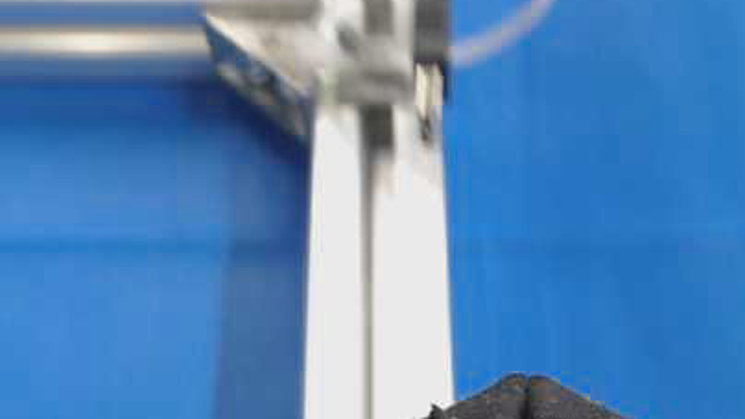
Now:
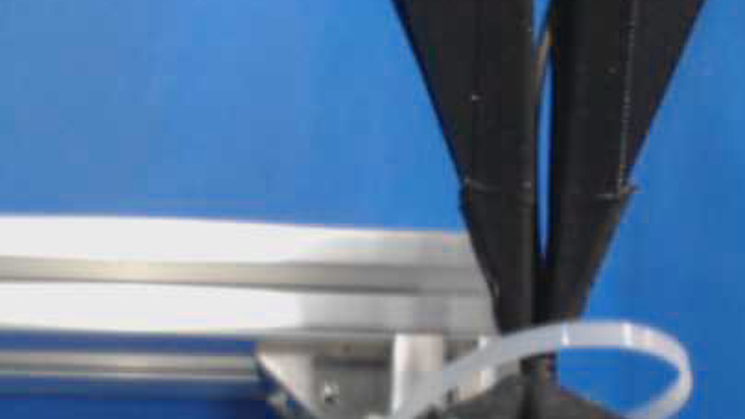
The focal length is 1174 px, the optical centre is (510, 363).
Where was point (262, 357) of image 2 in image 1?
[209, 16]
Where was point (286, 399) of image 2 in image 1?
[235, 60]
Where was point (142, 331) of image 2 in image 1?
out of view
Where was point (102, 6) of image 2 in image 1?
out of view
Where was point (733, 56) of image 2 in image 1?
out of view
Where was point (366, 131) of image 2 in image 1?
out of view
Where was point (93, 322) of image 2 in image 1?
out of view
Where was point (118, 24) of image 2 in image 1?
out of view
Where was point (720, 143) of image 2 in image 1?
out of view
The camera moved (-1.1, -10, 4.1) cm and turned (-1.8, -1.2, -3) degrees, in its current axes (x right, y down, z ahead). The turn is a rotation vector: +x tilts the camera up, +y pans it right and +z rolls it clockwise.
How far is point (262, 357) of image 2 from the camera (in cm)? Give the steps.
Match in image 1: (209, 16)
Lens distortion: small
Without the rotation = (209, 16) rotated by (1.8, 1.2, 3) degrees = (252, -37)
Disparity in y = -37 - 357 = -394 px
Pixels from centre = -37 - 363 = -400 px
Depth = (focal length × move down - pixels from centre × move ahead) / disparity = (1174 × (-10) - (-400) × 4.1) / (-394) = (-11740 - (-1640)) / (-394) = -10100 / (-394) = 25.6 cm
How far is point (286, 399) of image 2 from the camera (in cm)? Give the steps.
Match in image 1: (235, 60)
Lens distortion: small
Without the rotation = (235, 60) rotated by (1.8, 1.2, 3) degrees = (276, 8)
Disparity in y = 8 - 399 = -391 px
Pixels from centre = 8 - 363 = -355 px
Depth = (focal length × move down - pixels from centre × move ahead) / disparity = (1174 × (-10) - (-355) × 4.1) / (-391) = (-11740 - (-1455.5)) / (-391) = -10284.5 / (-391) = 26.3 cm
